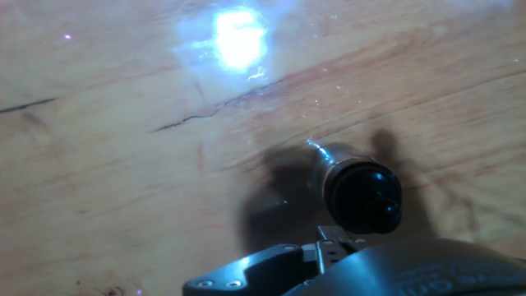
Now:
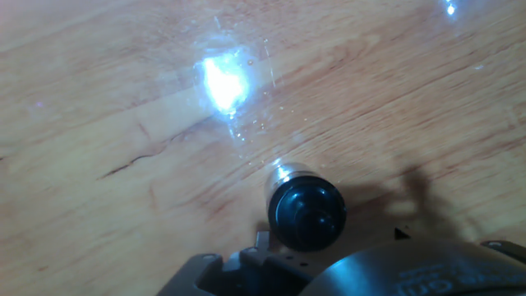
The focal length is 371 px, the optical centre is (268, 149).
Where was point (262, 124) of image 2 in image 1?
[316, 101]
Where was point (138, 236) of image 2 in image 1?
[181, 193]
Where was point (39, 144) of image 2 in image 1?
[93, 90]
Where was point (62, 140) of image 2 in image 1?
[117, 89]
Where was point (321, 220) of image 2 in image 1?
[388, 209]
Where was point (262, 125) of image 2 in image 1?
[316, 101]
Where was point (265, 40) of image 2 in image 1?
[333, 16]
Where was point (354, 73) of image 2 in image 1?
[415, 62]
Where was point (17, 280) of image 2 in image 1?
[56, 220]
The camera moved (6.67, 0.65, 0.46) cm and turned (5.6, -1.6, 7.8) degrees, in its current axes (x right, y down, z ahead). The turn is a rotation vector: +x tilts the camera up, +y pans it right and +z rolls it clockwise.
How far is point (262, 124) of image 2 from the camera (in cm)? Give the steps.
In image 1: (316, 101)
Lens distortion: small
Corrected for the turn = (316, 101) rotated by (-5.6, 1.6, -7.8) degrees = (322, 131)
Shift in x = 322 - 262 = 60 px
Pixels from centre = 322 - 268 = 54 px
Depth = (focal length * move right - pixels from centre * move ahead) / shift = (371 * 6.67 - 54 * 0.46) / 60 = (2474.57 - 24.84) / 60 = 2449.73 / 60 = 40.8 cm
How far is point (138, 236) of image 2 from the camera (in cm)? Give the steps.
In image 1: (181, 193)
Lens distortion: small
Corrected for the turn = (181, 193) rotated by (-5.6, 1.6, -7.8) degrees = (200, 241)
Shift in x = 200 - 138 = 62 px
Pixels from centre = 200 - 268 = -68 px
Depth = (focal length * move right - pixels from centre * move ahead) / shift = (371 * 6.67 - (-68) * 0.46) / 62 = (2474.57 - (-31.28)) / 62 = 2505.85 / 62 = 40.4 cm
